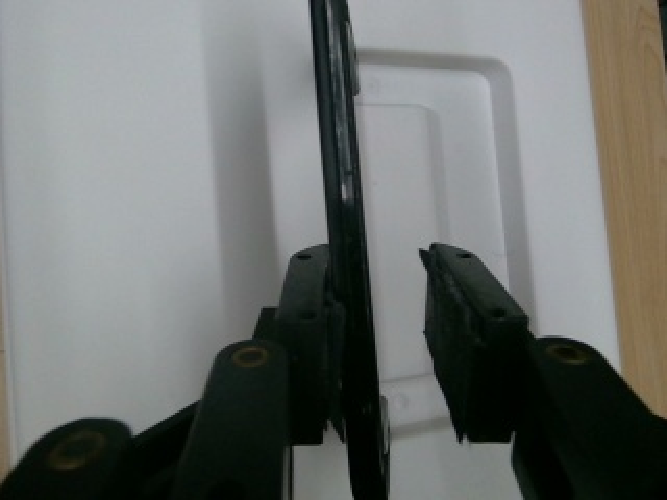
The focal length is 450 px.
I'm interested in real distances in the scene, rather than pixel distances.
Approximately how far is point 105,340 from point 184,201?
0.076 m

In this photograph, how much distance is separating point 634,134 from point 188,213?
0.333 m

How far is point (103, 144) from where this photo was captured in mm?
218

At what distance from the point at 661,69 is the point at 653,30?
3.2 cm

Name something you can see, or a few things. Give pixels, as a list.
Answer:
- raised black handle (347, 209)

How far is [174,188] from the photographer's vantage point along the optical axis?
0.733 ft

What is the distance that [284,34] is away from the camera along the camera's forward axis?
23.7cm

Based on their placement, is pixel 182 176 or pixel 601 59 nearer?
pixel 182 176

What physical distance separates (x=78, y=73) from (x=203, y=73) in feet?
0.190

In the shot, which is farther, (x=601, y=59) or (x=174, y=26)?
(x=601, y=59)

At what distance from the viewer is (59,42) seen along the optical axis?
0.217 m

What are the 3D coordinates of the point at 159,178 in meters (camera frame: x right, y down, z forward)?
(-0.085, -0.035, 0.222)

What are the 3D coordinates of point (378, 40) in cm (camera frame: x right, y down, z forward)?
(2.5, -11.8, 25.5)

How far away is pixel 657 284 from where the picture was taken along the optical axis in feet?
1.124

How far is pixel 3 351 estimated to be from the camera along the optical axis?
229mm

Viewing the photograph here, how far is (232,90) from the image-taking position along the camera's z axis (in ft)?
0.757

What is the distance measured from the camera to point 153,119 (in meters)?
0.223
